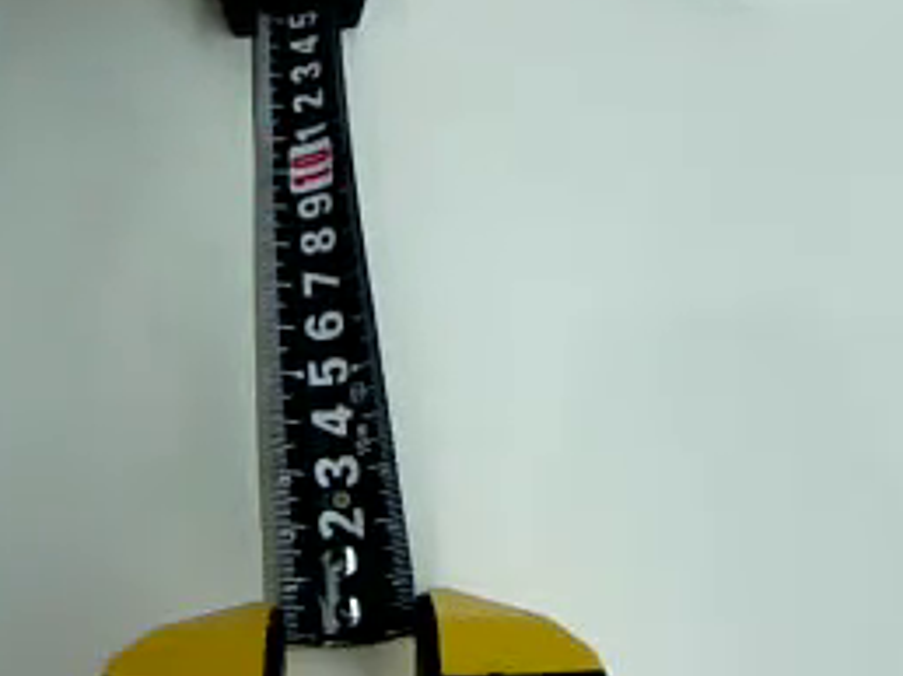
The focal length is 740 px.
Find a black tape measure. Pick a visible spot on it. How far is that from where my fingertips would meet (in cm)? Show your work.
Where the fingertips would meet: at (380, 594), depth ≈ 12.5 cm
Black tape measure: at (341, 583), depth ≈ 11.5 cm
Forward = object depth - fingertip depth = 11.5 - 12.5 = -1.0 cm
Right of the fingertips ≈ -0.7 cm
Down from the fingertips ≈ -0.7 cm
Straight-line distance = √(forward² + right² + down²) = √((-1.0)² + (-0.7)² + (-0.7)²) = 1.4 cm
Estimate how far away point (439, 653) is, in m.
0.088
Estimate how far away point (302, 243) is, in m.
0.154
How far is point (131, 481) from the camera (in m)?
0.143
